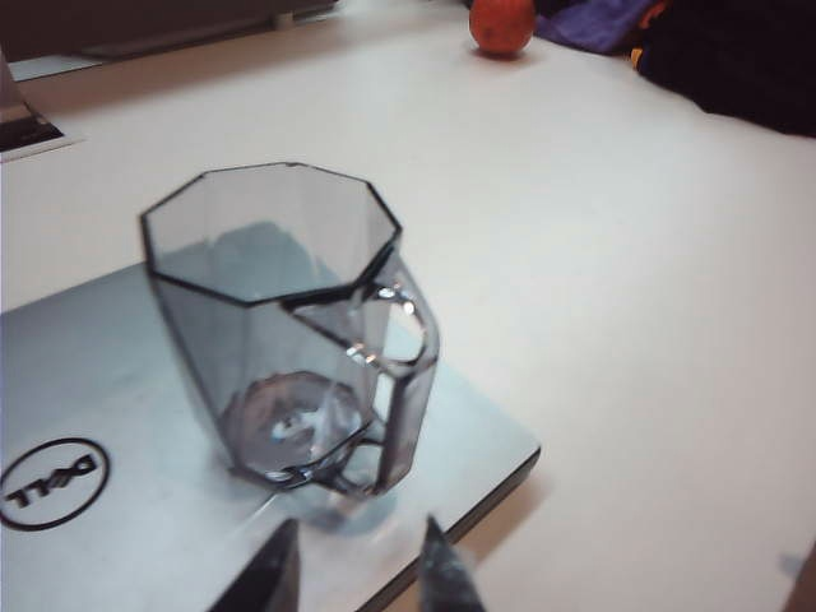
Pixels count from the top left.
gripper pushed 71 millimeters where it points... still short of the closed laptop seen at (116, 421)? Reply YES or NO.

YES

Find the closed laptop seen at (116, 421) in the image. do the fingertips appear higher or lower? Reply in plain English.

In the image, the fingertips appear lower than the closed laptop seen at (116, 421).

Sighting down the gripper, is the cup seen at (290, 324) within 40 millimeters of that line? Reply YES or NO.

YES

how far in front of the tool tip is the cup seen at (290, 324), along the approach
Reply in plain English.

Measured along the approach axis, the fingertips are short of the cup seen at (290, 324) by 74 millimeters.

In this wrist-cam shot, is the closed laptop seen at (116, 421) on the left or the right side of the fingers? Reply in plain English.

With respect to the fingers, the closed laptop seen at (116, 421) is located on the left.

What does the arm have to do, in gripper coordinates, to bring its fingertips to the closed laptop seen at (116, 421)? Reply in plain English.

The fingertips will meet the closed laptop seen at (116, 421) after a gripper-frame move of 119 millimeters left, 81 millimeters down and 125 millimeters forward.

